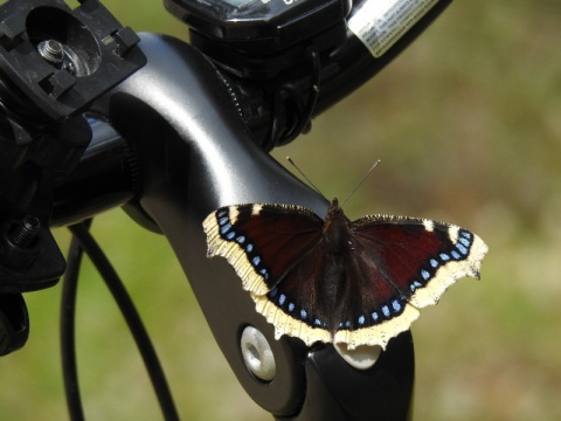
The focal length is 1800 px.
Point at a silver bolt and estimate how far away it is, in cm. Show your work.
Location: (257, 354)
Opposite edges: (247, 326), (269, 380)
Apparent span = √((269 − 247)² + (380 − 326)²) = 58 px
Real span ≈ 1.4 cm
Depth = focal length × real span ÷ apparent span = 1800 × 1.4 ÷ 58 = 43.4 cm
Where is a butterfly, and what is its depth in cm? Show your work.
Location: (341, 268)
Opposite edges: (208, 256), (477, 277)
Apparent span = √((477 − 208)² + (277 − 256)²) = 270 px
Real span ≈ 6.6 cm
Depth = focal length × real span ÷ apparent span = 1800 × 6.6 ÷ 270 = 44.0 cm
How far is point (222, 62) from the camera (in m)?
0.513
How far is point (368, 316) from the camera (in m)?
0.423
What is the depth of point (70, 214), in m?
0.471
